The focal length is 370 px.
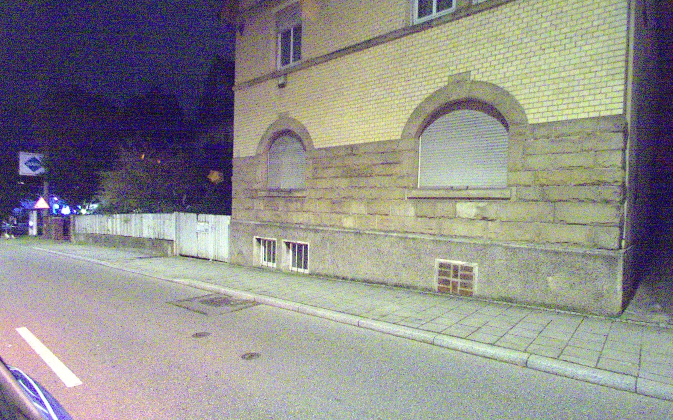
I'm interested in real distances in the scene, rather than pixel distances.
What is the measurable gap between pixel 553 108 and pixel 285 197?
6.07 metres

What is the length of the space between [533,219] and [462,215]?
111 centimetres

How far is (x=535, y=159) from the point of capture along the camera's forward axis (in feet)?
18.3

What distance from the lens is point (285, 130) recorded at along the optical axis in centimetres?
969

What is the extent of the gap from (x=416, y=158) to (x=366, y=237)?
1828 mm

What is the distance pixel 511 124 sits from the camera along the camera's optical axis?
237 inches

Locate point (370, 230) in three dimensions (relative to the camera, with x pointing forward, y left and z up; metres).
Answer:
(7.58, -0.69, -0.41)

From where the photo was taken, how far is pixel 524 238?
565 cm

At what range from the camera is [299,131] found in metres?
9.08

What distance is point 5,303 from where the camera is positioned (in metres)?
6.65

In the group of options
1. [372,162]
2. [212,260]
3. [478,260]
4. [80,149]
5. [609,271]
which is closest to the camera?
[609,271]

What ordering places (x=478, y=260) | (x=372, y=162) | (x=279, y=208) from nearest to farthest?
(x=478, y=260), (x=372, y=162), (x=279, y=208)

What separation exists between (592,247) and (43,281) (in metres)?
11.5

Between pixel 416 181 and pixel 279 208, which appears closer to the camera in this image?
pixel 416 181

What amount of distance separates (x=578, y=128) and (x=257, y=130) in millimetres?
7546

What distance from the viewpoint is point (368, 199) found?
7.68 m

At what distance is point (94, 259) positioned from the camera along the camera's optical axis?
13.2 metres

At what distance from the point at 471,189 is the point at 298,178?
451cm

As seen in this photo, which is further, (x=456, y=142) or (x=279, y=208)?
(x=279, y=208)

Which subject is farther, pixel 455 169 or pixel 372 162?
pixel 372 162

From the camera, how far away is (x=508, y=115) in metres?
5.95

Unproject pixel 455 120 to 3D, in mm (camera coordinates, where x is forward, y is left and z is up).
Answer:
(6718, -2147, 1564)

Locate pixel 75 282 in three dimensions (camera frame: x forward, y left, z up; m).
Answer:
(8.87, 6.14, -1.66)
